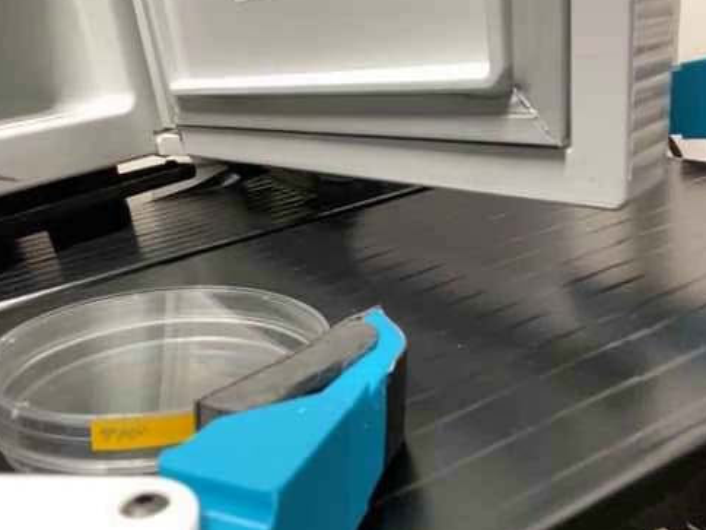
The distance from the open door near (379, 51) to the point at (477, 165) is 6.2cm.
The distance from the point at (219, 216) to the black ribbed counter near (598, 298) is 25.7cm.
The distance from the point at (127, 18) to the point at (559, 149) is 32.0cm.
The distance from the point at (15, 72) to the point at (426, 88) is 43.0cm.
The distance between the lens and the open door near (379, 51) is 26.0cm.
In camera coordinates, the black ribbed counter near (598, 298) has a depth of 23.6cm.
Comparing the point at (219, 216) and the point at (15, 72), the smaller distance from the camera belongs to the point at (219, 216).
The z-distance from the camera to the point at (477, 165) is 24.3cm.
